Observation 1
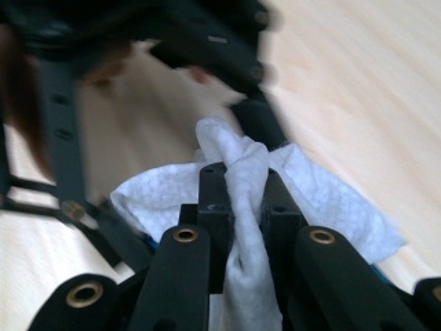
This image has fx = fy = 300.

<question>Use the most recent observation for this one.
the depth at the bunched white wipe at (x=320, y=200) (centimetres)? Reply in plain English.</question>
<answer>It's about 9.0 centimetres away.</answer>
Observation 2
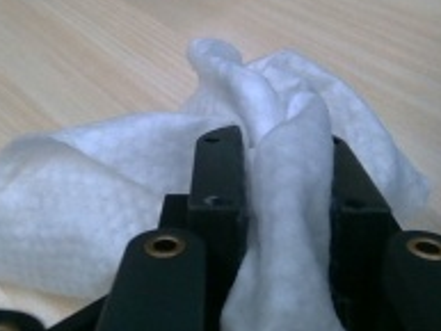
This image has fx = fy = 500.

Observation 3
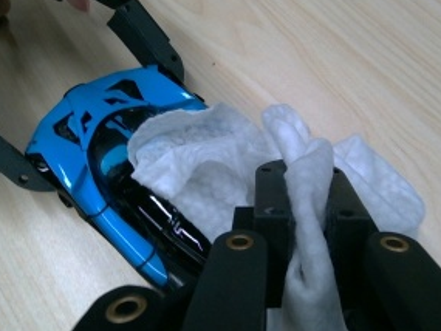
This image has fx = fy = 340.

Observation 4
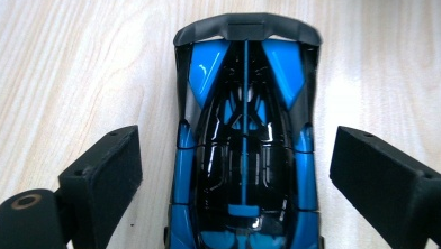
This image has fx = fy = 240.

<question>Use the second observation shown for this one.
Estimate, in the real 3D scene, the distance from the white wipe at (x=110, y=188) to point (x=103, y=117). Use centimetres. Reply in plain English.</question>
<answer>Roughly 7.0 centimetres.</answer>
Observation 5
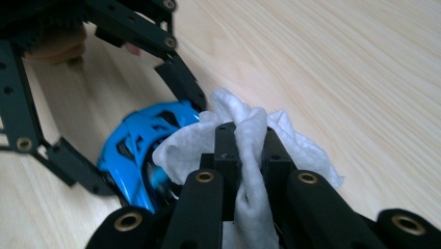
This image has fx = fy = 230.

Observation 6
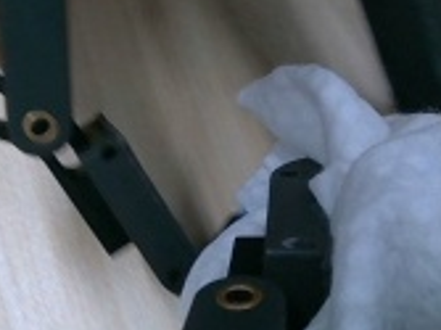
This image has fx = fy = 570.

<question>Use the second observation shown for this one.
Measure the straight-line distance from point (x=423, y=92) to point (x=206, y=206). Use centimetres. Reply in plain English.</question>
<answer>They're about 11.7 centimetres apart.</answer>
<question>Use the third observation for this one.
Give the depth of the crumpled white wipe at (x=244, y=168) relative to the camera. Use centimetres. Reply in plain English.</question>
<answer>About 10.2 centimetres from the camera.</answer>
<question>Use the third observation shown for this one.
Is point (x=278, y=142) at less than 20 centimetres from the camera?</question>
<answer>yes</answer>
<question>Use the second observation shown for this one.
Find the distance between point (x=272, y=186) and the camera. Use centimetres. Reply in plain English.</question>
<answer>8.4 centimetres, roughly.</answer>
